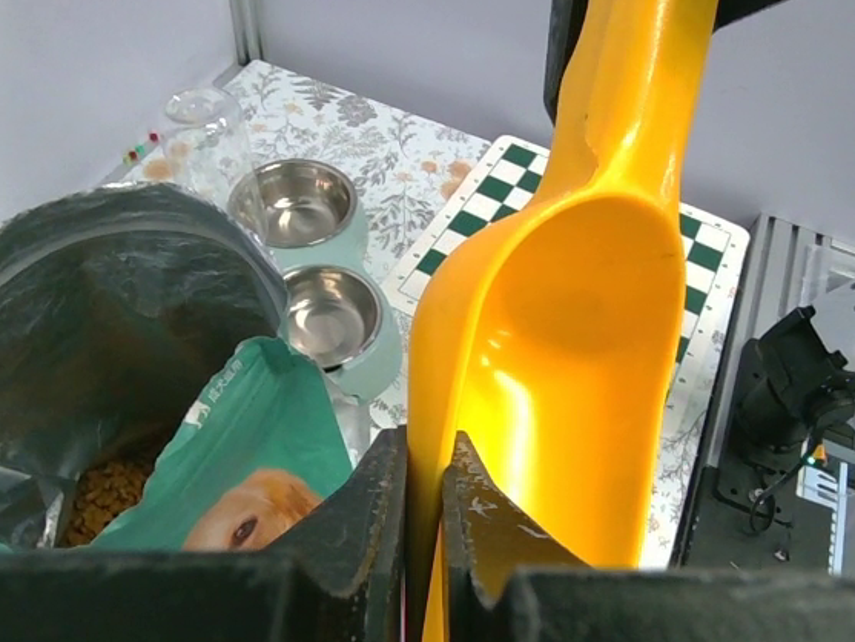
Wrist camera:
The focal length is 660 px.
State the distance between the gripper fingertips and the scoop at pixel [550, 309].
4.4 centimetres
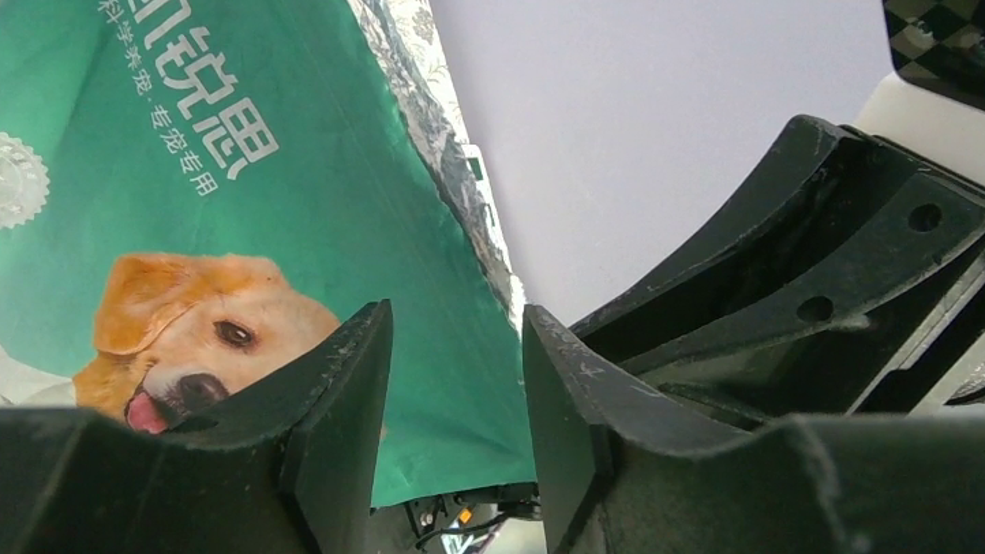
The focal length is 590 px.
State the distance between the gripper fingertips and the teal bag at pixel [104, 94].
14.1 centimetres
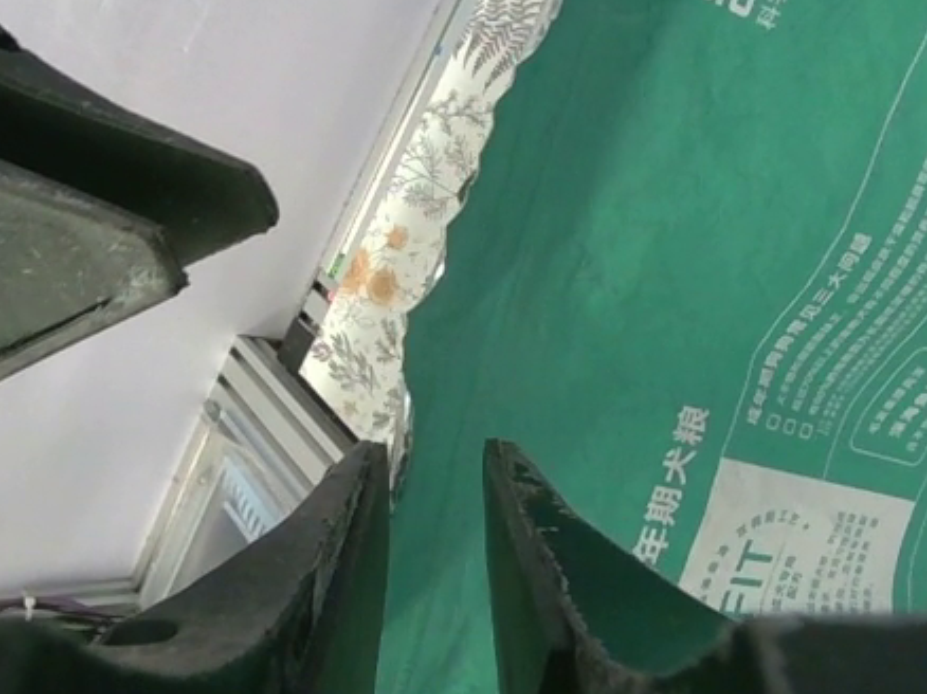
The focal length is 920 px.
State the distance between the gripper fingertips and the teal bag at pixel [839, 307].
10.7 centimetres
